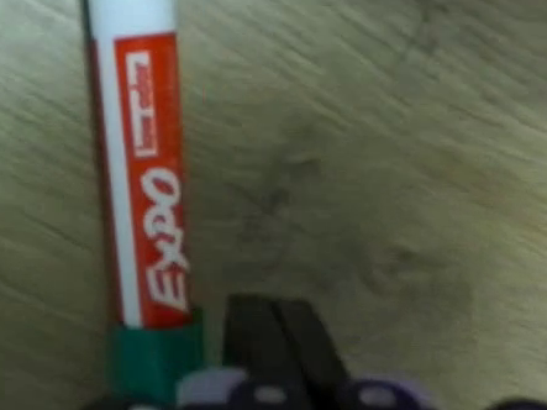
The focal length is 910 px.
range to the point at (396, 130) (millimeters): 226
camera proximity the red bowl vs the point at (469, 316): red bowl not visible
